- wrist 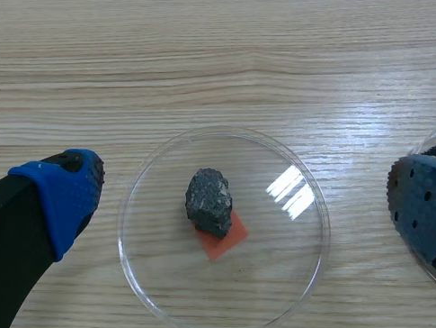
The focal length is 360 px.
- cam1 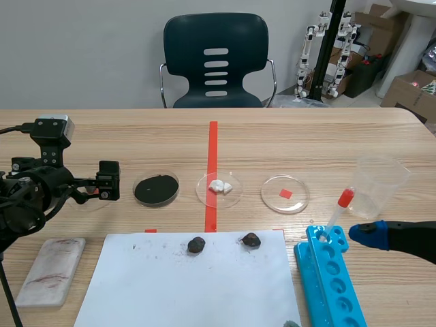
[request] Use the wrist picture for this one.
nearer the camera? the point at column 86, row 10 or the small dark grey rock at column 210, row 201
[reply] the small dark grey rock at column 210, row 201
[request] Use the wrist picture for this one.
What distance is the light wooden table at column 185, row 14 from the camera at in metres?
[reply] about 0.213 m
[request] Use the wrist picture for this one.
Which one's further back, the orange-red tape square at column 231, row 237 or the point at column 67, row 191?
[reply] the orange-red tape square at column 231, row 237
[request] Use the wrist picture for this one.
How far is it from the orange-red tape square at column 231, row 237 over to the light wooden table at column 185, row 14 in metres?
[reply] about 0.135 m
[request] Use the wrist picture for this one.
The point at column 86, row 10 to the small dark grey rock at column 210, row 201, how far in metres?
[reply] about 0.149 m
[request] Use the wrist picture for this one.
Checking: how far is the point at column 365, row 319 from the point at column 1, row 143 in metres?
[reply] about 0.199 m
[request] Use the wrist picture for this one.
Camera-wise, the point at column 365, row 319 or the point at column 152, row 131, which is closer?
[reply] the point at column 365, row 319
